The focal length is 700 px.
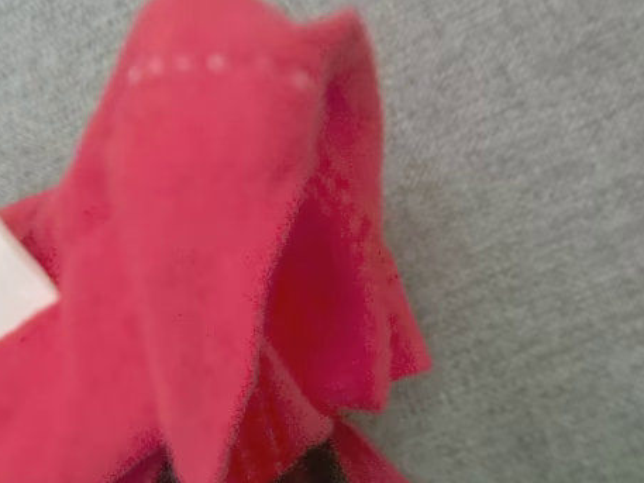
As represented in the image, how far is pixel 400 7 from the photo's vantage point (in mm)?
117

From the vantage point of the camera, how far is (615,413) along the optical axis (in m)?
0.085

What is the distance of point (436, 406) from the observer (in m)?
0.091

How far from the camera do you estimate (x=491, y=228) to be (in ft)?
0.322

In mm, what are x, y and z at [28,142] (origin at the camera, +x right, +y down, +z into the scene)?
(-57, -19, 133)

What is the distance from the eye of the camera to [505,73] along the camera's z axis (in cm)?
10.7

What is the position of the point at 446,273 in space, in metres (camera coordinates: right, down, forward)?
(0.017, 0.005, 0.097)

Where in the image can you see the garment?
[205,261]

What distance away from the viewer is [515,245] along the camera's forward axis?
0.096m

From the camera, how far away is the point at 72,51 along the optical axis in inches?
5.46

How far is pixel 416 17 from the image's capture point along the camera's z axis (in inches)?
4.53
